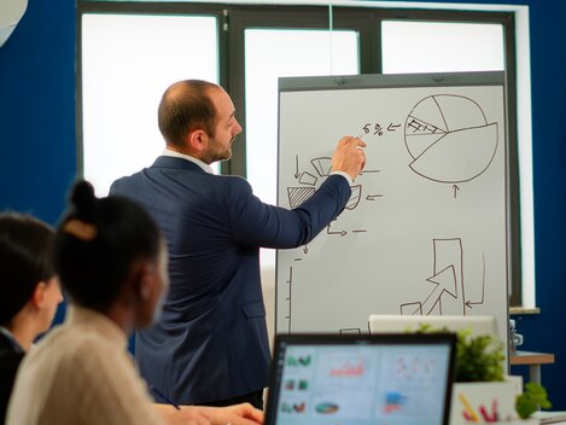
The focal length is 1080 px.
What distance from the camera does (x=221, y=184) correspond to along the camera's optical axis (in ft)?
10.4

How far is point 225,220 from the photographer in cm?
317

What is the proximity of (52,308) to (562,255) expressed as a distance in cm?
436

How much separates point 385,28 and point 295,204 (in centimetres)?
236

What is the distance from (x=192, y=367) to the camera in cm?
316

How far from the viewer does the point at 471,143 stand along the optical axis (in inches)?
144

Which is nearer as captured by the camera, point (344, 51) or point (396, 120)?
point (396, 120)

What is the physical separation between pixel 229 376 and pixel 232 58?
272 centimetres

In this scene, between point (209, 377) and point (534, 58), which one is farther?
point (534, 58)

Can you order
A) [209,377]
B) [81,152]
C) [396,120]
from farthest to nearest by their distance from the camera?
[81,152]
[396,120]
[209,377]

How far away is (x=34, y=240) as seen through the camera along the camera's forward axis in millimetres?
1907

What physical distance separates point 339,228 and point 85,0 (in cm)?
234

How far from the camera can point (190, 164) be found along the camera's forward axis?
322cm

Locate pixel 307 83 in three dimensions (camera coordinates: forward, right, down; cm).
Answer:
(379, 8, -45)

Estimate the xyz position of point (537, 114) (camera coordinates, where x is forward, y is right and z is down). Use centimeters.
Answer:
(586, 139, -54)

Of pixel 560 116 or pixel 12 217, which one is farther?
pixel 560 116

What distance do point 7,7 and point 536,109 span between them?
2945 mm

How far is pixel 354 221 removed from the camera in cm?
366

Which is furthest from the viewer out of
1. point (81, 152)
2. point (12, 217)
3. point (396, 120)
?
point (81, 152)

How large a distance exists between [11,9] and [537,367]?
292cm

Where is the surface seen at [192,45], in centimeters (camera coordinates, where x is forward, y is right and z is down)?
(556, -46, -86)

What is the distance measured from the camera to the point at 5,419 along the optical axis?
5.77 ft

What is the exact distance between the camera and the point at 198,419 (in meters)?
2.46
